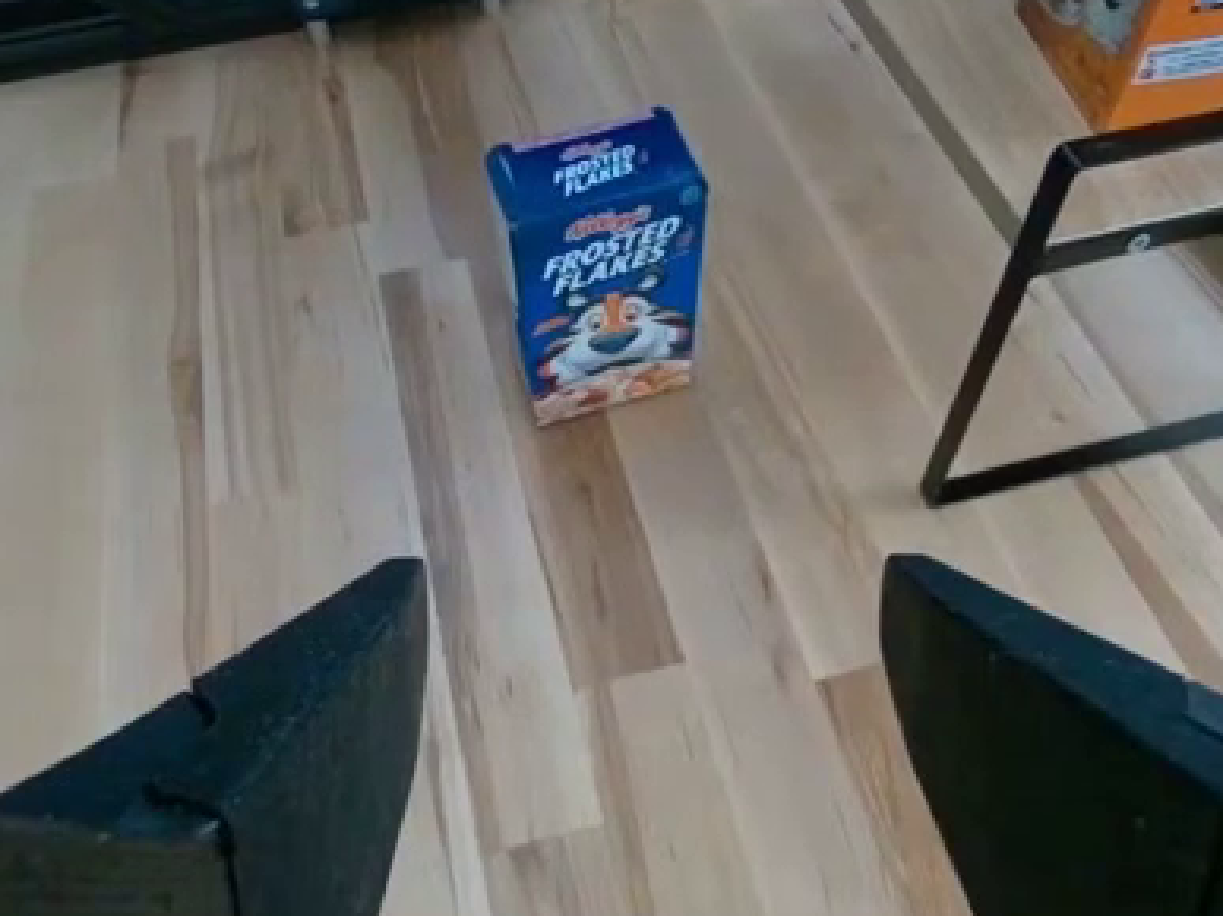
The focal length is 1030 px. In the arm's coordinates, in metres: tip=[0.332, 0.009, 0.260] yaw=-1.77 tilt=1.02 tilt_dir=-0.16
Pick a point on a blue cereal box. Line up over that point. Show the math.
Blue cereal box: pixel (602, 263)
Spot straight below the gripper: below the picture
Gap right in the picture ≈ -0.010 m
Gap up in the picture ≈ 0.228 m
Picture right, in the arm's axes = (cos(yaw), sin(yaw)) = (cos(-1.77), sin(-1.77)) = (-0.198, -0.980)
Picture up, in the arm's axes = (-sin(yaw), cos(yaw)) = (0.980, -0.198)
Move = gap right × picture right + gap up × picture up = -0.010 × (-0.198, -0.980) + 0.228 × (0.980, -0.198) = (0.225, -0.035) m
New position = tip + move = (0.332, 0.009) + (0.225, -0.035) = (0.557, -0.026) m
Distance to move = √(0.225² + (-0.035)²) = 0.228 m
Already lined up (within 0.02 m)? 0.228 ≥ 0.02, so no
